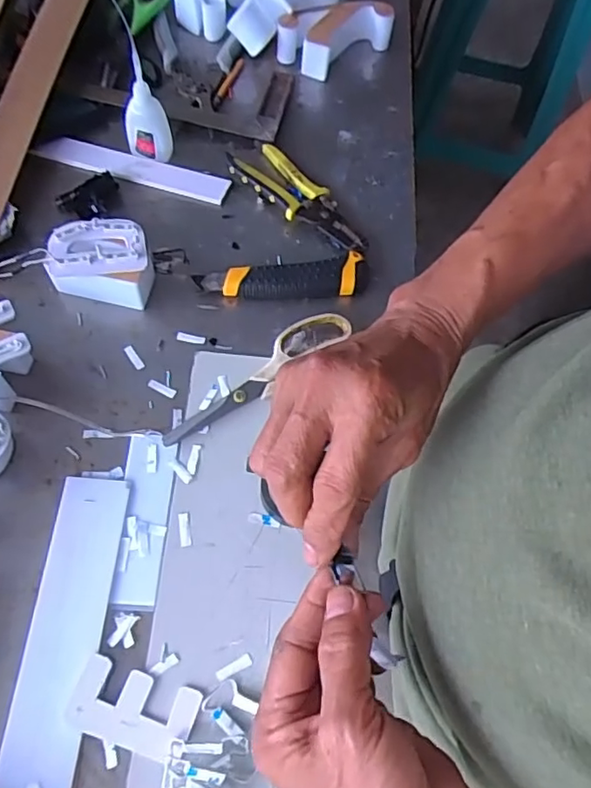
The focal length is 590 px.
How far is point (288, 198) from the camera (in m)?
0.586
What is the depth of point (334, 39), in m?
0.665
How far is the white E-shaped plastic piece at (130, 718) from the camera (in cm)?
39.9
